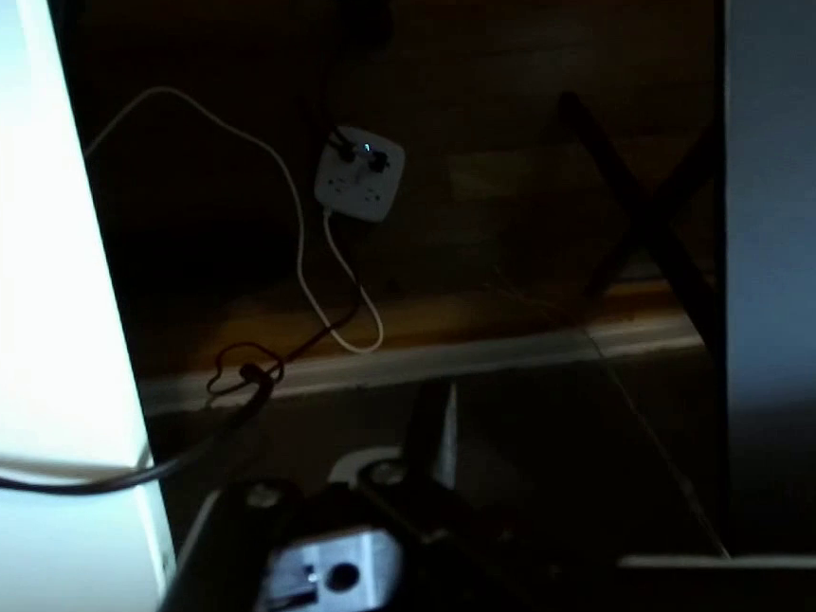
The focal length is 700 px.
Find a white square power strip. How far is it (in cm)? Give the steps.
Location: (355, 189)
Edges: (347, 215), (370, 132)
Size in the image = sqrt((370 - 347)^2 + (215 - 132)^2) = 86 px
Physical size ≈ 11.0 cm
Depth = focal length * physical size / size in the image = 700 * 11.0 / 86 = 89.5 cm
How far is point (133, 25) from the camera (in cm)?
84.1
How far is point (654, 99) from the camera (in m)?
0.936
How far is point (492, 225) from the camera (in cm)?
96.1
